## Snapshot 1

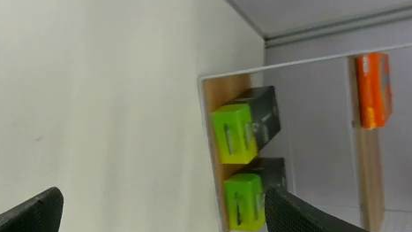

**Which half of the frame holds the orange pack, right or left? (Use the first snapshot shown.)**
right

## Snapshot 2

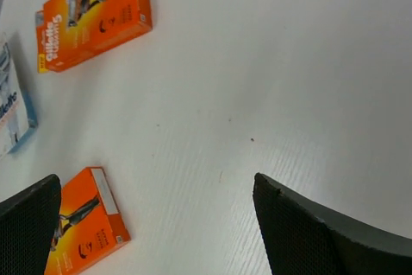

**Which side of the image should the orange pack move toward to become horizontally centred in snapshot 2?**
right

